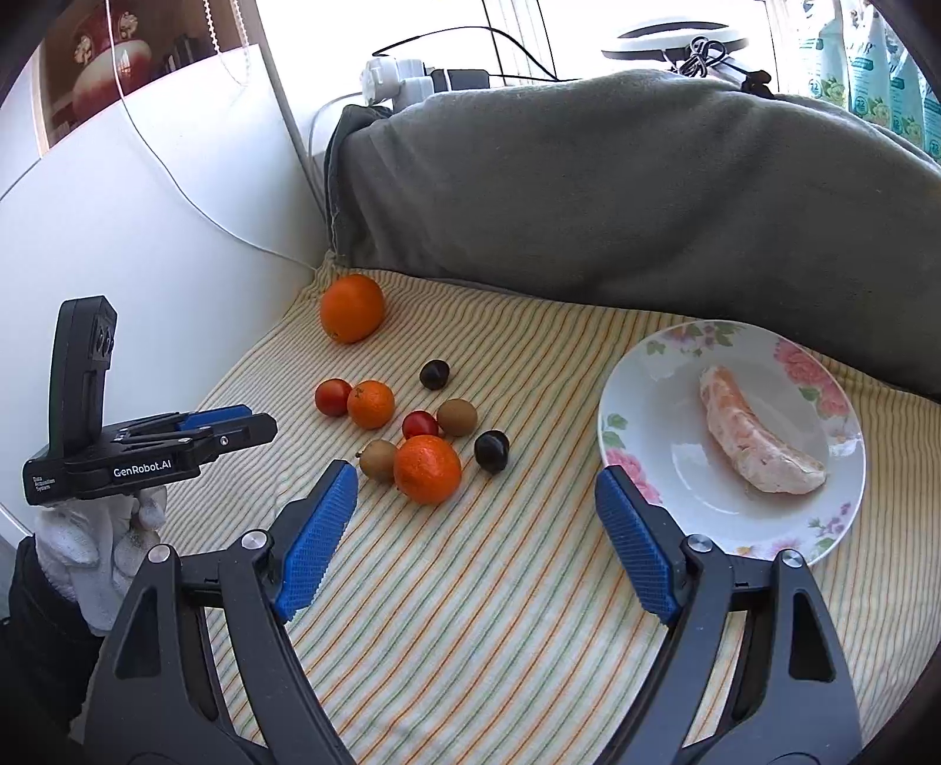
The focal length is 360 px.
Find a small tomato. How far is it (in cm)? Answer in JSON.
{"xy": [419, 425], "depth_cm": 23.0}
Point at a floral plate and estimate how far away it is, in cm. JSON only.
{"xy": [646, 412], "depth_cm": 19.8}
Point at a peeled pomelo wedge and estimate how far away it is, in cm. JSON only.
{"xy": [758, 446], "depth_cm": 14.4}
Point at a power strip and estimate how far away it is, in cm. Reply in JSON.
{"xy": [399, 77], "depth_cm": 26.4}
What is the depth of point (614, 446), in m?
0.18
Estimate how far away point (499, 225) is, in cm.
28.3
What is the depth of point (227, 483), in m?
0.26
